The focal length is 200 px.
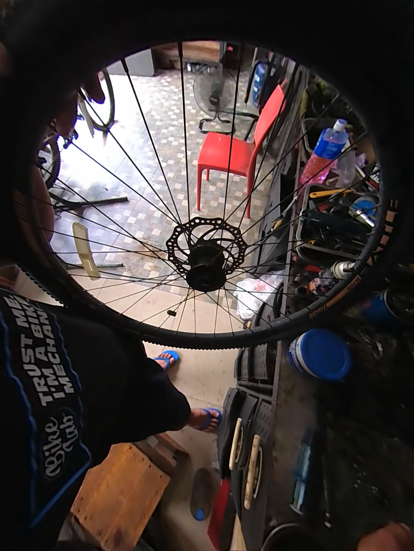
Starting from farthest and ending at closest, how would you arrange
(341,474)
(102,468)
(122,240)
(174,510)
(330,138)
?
(122,240) > (174,510) > (102,468) > (330,138) > (341,474)

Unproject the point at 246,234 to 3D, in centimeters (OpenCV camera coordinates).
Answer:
(35.0, -36.1, 178.2)

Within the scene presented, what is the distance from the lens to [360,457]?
414 millimetres

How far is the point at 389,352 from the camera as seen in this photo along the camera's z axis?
48.2cm

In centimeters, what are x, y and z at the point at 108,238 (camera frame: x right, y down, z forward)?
(-86.8, -32.5, 176.8)

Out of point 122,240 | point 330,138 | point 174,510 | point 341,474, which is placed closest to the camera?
point 341,474

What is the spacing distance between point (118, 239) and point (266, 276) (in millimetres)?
1251

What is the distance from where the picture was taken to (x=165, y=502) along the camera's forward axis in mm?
1009

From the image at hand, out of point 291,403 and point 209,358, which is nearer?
point 291,403

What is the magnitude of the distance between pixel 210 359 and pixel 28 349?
1219mm

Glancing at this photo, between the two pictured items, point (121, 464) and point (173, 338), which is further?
point (121, 464)

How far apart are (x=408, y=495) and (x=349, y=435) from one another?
0.128m

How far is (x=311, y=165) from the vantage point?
734 millimetres

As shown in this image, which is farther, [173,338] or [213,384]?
[213,384]

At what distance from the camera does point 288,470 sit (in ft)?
1.370

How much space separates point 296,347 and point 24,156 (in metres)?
0.569

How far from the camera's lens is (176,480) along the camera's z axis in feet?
3.402

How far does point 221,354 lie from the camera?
136.0 cm

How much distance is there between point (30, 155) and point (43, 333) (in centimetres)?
21.4

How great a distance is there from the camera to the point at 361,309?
0.550 m

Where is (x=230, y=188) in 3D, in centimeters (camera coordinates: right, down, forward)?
(23.0, -84.4, 196.0)

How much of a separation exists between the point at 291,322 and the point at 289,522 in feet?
1.199

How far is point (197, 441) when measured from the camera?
43.58 inches
